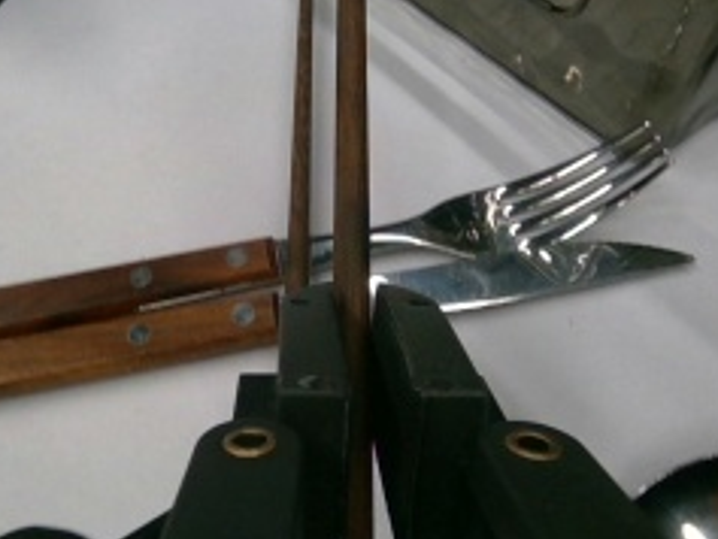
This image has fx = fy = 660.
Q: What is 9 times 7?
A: Nine times seven is 63.
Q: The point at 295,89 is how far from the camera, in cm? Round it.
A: 21cm.
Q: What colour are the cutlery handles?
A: Reddish brown
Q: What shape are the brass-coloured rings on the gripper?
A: Round
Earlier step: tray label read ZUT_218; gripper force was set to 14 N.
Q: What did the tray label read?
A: ZUT_218
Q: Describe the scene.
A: A black two-fingered gripper is in front of a white surface, with two thin brown sticks running up from its jaws. Behind them lie a shiny metal fork and a knife. A greenish object is at the top right, and part of a dark, shiny rounded object shows at the bottom right.
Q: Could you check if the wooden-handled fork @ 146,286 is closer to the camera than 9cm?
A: No.
